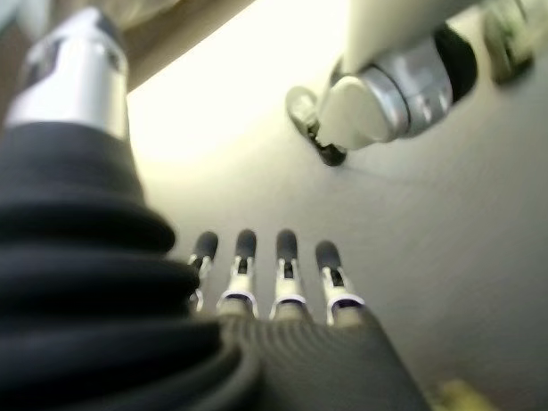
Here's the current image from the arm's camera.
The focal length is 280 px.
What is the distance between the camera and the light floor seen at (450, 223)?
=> I'd estimate 56.9 cm.
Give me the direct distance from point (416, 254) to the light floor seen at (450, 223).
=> roughly 8.5 cm
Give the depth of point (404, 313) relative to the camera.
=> Looks like 58.7 cm.
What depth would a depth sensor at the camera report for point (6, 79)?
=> It's 37.6 cm away.
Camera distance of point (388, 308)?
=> I'd estimate 58.9 cm.
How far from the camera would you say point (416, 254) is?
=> Point (416, 254) sits about 57.7 cm away.
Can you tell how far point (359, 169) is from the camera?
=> Estimated at 56.3 cm.
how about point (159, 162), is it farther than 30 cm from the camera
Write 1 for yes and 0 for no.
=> 1
